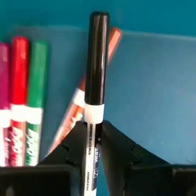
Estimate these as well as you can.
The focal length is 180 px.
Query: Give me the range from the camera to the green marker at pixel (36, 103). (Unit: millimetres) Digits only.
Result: 120
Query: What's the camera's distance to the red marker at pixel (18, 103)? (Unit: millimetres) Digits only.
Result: 117
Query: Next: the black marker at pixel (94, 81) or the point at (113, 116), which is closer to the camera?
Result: black marker at pixel (94, 81)
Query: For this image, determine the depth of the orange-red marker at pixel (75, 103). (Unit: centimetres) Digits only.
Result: 12.4
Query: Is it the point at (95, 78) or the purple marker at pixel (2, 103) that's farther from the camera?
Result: purple marker at pixel (2, 103)
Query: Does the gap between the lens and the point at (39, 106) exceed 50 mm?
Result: Yes.
